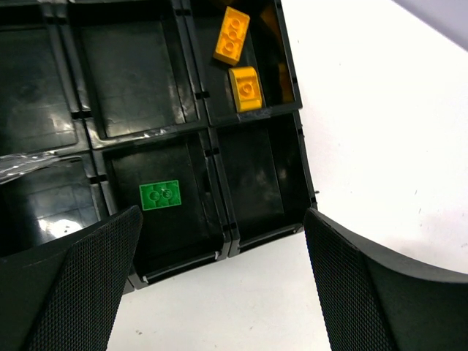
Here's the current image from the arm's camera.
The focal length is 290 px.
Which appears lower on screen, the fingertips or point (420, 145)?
The fingertips.
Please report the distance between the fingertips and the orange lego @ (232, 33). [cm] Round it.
Approximately 31 centimeters.
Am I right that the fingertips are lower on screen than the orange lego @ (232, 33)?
Yes.
